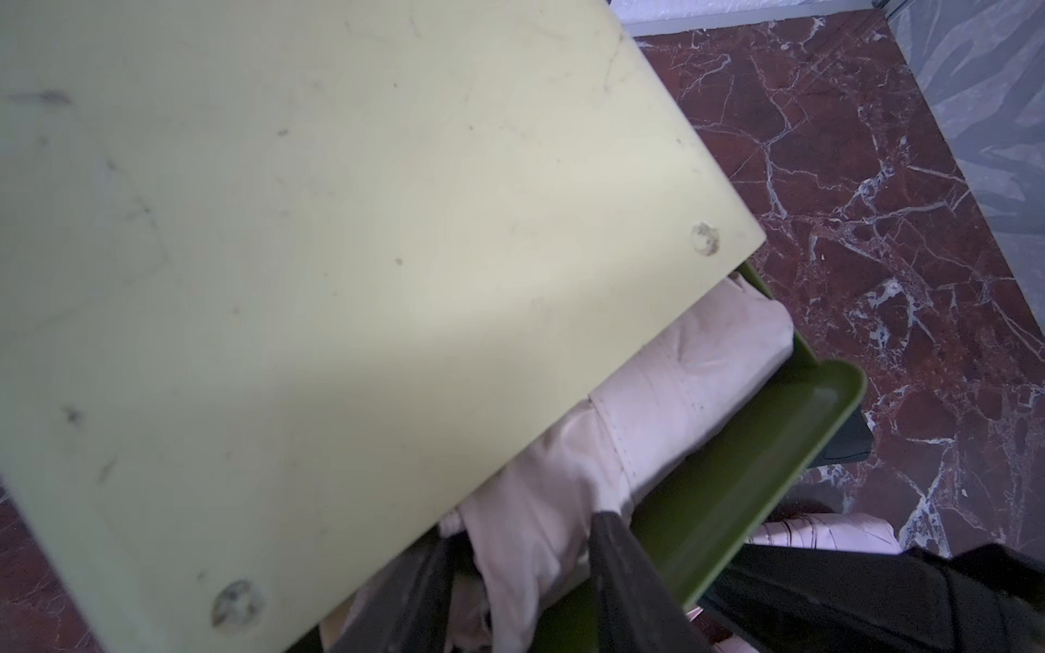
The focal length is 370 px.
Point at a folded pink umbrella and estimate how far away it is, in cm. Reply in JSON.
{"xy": [678, 406], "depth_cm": 11.3}
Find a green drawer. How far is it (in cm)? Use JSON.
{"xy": [791, 453], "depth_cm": 10.8}
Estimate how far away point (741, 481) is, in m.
0.11
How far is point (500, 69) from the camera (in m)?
0.10
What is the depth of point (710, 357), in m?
0.12
